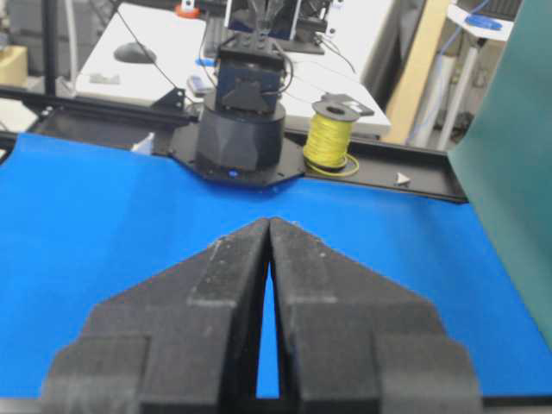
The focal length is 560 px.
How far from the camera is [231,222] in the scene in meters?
0.701

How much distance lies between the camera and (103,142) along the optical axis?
85.0 centimetres

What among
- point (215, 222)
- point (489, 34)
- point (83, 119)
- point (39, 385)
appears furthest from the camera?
point (489, 34)

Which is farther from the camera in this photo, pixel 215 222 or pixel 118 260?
pixel 215 222

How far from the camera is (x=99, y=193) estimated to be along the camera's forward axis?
705mm

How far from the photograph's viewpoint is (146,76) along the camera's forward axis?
1.149 meters

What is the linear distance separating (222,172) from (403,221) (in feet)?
0.852

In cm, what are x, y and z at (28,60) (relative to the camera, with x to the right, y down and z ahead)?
(-128.0, -81.1, 294.2)

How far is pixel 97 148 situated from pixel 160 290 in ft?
2.475

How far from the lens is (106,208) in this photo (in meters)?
0.679

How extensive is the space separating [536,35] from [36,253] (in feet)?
1.914

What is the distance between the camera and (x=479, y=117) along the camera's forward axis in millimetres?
739

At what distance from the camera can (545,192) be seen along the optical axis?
59.0cm

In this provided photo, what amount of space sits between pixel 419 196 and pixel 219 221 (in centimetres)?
33.3

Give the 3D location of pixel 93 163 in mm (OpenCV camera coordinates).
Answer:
(-245, -71, 767)

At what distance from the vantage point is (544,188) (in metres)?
0.590

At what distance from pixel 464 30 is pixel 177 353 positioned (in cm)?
259.4

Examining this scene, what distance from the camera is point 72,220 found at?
0.646m

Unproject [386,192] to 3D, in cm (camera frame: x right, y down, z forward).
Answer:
(17.3, -3.4, 84.9)

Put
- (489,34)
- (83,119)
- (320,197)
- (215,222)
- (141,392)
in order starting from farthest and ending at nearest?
(489,34) > (83,119) > (320,197) > (215,222) > (141,392)

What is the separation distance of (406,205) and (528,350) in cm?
29.1

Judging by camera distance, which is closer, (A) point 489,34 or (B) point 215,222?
(B) point 215,222

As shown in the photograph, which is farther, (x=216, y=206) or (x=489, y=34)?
(x=489, y=34)
